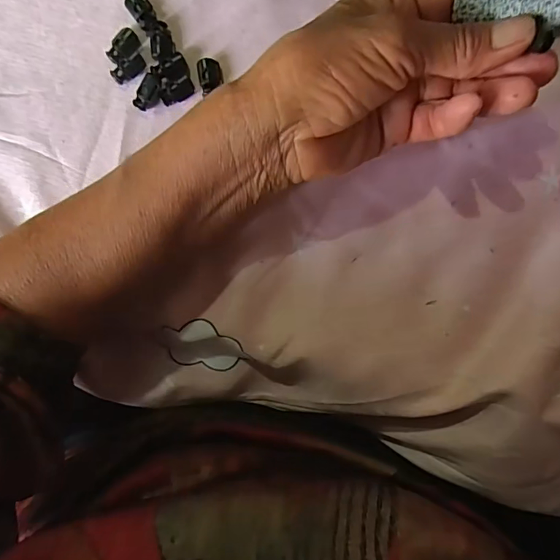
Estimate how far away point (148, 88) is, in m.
0.262
